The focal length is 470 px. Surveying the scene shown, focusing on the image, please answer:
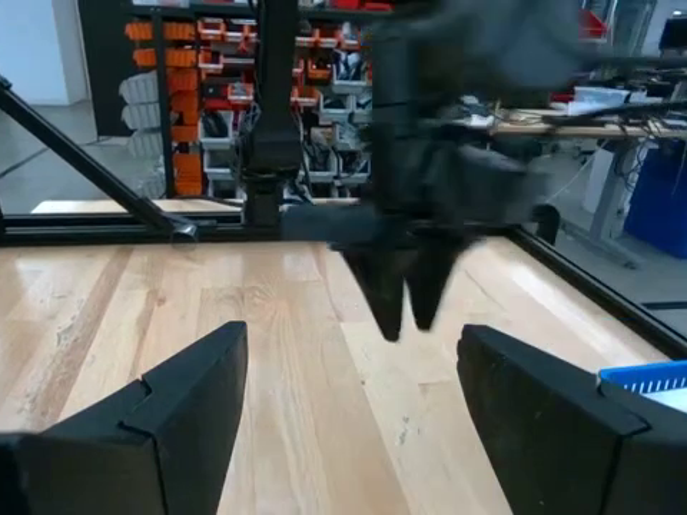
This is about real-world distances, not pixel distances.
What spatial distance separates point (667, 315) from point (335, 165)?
1.750 metres

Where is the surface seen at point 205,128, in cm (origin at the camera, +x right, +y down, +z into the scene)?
(-66.8, -62.5, 218.4)

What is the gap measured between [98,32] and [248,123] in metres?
4.156

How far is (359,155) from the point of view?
2299mm

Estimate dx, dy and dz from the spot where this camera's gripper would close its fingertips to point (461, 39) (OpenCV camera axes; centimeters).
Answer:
(5.6, -12.6, 12.3)

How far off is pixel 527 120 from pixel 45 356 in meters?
2.483

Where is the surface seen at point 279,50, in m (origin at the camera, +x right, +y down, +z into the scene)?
(-0.072, -0.230, 0.511)

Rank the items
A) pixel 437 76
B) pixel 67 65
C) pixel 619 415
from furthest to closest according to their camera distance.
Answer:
pixel 67 65
pixel 437 76
pixel 619 415

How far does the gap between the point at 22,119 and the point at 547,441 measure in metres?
0.630

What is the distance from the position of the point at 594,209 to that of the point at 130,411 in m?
3.627

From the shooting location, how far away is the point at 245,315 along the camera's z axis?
1.545ft

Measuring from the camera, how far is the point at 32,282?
494mm

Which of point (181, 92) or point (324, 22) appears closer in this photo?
point (324, 22)

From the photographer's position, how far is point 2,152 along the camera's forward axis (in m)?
3.398

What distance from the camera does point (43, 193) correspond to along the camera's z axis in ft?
9.304

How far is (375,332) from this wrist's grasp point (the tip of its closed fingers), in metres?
0.359

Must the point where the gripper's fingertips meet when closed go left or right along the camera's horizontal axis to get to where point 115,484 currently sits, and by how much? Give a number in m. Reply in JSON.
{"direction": "left", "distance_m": 0.026}

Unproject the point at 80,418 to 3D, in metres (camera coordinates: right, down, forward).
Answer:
(-0.035, 0.022, 0.059)

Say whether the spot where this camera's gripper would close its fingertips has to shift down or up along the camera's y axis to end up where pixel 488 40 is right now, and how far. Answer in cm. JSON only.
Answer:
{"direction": "up", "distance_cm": 12.0}

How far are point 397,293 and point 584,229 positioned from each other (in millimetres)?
3282

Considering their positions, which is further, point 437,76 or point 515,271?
point 515,271

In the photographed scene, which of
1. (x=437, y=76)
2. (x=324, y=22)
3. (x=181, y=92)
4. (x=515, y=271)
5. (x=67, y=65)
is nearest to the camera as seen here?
(x=437, y=76)

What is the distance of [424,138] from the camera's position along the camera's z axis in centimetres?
28.1

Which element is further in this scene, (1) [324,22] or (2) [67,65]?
(2) [67,65]

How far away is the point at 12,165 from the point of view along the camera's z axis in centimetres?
317.9

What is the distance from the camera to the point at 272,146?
1.859ft

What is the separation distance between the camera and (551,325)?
502 mm
